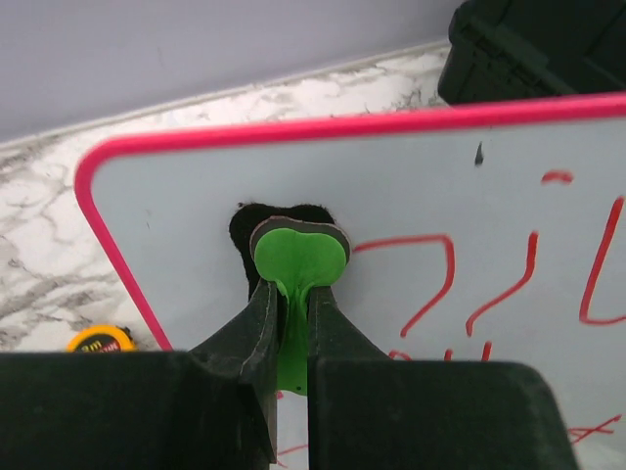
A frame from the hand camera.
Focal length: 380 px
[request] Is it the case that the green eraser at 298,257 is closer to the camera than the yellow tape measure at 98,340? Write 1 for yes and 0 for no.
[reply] 1
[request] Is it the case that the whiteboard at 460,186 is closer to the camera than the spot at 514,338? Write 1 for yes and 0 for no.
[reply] 1
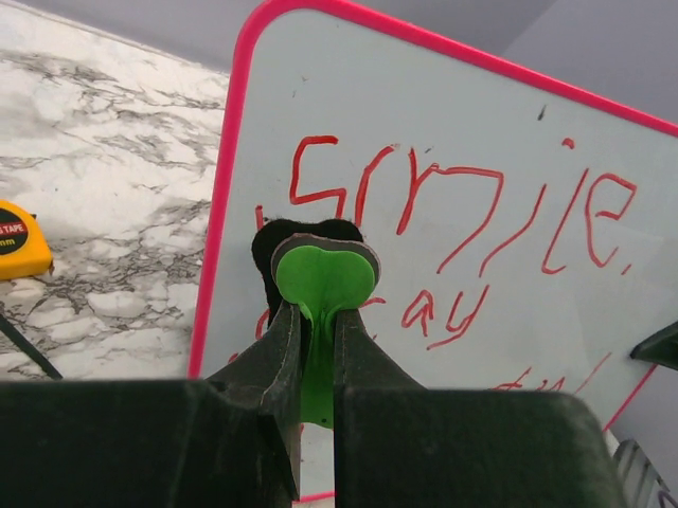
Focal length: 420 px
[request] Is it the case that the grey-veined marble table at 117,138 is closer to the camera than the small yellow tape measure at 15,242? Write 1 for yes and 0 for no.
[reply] 0
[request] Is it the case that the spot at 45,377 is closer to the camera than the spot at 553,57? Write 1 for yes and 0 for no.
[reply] 1
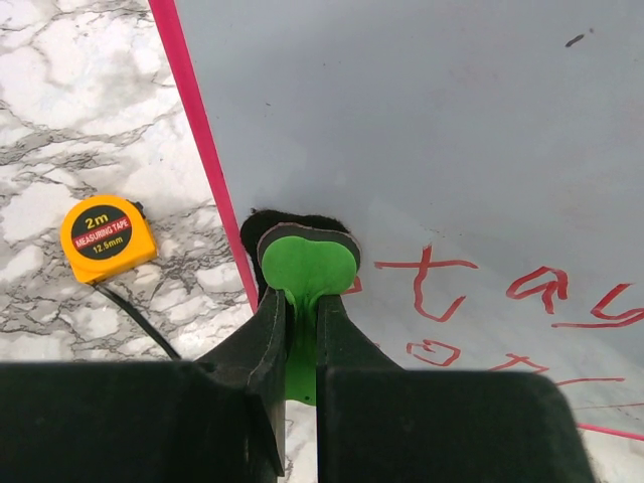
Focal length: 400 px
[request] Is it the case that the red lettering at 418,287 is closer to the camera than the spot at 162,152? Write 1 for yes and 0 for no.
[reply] 1
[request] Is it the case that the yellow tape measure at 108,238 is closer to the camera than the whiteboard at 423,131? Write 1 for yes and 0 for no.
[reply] 0
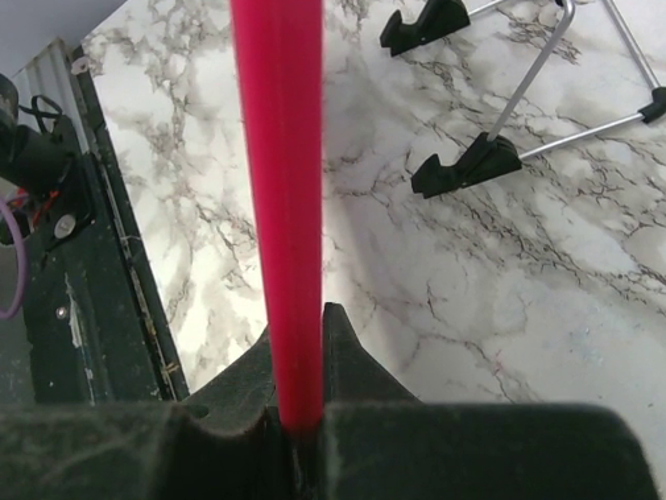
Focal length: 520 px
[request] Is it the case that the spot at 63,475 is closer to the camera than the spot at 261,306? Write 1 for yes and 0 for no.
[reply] 1
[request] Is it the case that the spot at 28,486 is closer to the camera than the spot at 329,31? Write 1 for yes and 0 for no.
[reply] 1
